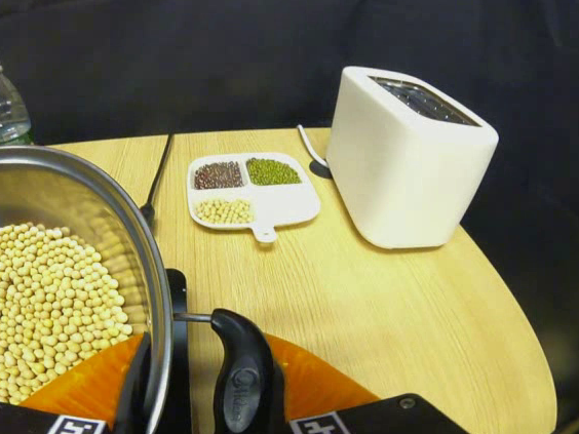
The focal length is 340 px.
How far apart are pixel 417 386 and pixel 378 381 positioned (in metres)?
0.038

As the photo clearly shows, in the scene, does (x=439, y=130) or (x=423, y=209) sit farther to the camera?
(x=423, y=209)

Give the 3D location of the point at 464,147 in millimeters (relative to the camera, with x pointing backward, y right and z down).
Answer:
(-249, 157, -61)

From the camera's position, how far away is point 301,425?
0.071m

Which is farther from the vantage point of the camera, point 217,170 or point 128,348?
point 217,170

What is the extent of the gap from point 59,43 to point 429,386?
72.8 cm

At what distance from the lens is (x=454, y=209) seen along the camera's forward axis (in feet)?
0.996

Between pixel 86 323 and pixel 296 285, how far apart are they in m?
0.189

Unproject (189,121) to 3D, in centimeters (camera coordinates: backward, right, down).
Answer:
(-58.3, -18.5, -20.8)

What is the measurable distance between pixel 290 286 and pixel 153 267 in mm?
190

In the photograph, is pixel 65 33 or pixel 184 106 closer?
pixel 65 33

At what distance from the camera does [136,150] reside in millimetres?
482

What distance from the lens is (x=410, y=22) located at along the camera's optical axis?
52.9 centimetres

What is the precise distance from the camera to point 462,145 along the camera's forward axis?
0.248 meters

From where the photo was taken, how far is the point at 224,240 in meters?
0.338

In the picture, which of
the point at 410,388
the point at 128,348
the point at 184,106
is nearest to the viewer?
the point at 128,348

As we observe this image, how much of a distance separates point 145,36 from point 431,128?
476 mm

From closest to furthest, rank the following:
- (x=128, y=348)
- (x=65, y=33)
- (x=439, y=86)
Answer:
1. (x=128, y=348)
2. (x=65, y=33)
3. (x=439, y=86)

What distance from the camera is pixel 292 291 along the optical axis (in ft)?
0.968

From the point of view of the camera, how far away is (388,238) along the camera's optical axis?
0.328 meters

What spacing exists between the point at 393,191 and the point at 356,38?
43.2 cm

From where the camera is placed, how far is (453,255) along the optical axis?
34.9 centimetres

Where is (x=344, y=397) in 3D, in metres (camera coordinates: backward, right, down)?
(-0.090, 0.022, 0.065)
